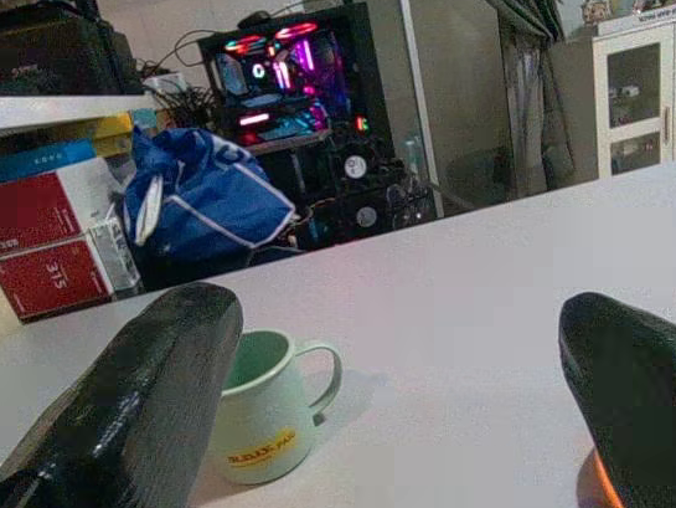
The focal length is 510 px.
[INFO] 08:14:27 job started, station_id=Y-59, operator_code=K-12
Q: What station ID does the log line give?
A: The station ID in the log line is Y-59.
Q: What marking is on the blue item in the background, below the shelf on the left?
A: white lines
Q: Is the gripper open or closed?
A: The gripper is open.
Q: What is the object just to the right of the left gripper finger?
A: a green mug
Q: Tell me the distance between the lit computer case seen at [288, 76] and the blue bag seen at [200, 206]. Use centimetres.
A: About 57.9 cm.
